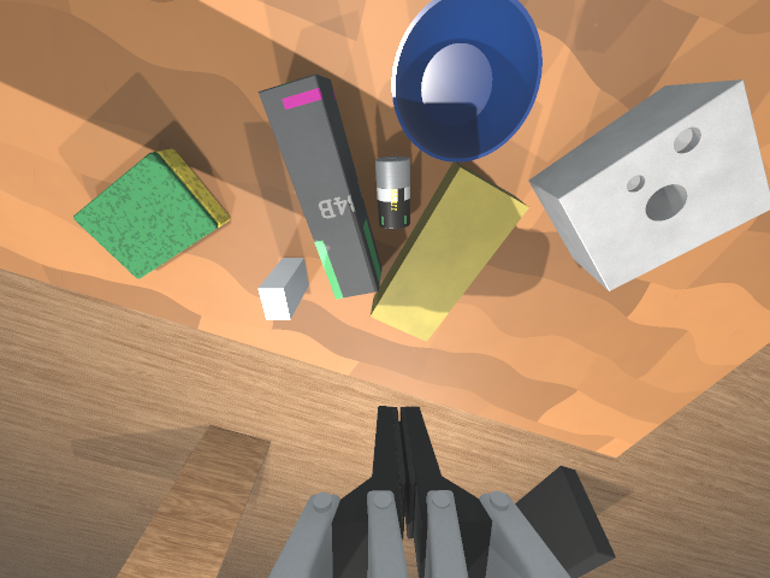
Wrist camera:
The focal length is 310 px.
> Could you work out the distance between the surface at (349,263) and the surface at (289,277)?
5.4 cm
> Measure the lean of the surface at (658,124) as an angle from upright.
0 degrees
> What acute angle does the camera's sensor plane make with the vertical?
60 degrees
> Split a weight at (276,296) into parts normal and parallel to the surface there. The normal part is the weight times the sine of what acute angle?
90 degrees
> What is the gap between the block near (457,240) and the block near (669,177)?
1.3 cm
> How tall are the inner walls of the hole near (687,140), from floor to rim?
0.6 cm
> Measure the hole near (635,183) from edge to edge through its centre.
1.0 cm
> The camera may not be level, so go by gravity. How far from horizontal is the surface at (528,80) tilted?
70 degrees
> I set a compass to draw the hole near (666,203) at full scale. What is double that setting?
2.3 cm
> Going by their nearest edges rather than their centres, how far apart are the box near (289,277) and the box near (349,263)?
3.1 cm
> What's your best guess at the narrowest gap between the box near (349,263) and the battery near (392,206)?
0.9 cm
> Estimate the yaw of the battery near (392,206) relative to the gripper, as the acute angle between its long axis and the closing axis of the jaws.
86 degrees
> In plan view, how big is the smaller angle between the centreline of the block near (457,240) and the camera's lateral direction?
63 degrees
